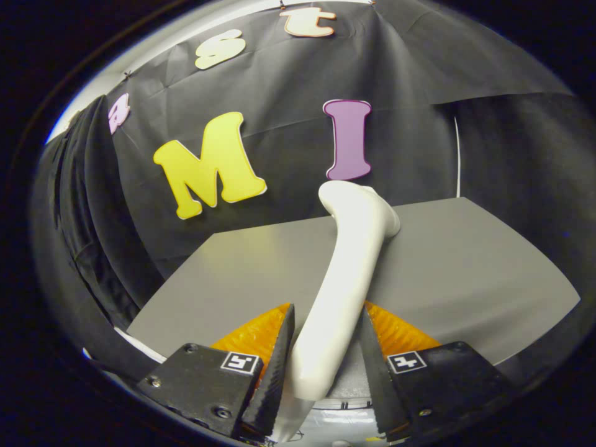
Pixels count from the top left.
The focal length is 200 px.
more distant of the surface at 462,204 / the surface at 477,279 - The surface at 462,204.
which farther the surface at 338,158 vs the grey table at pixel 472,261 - The surface at 338,158.
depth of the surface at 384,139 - 465 mm.
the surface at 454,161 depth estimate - 409 mm.
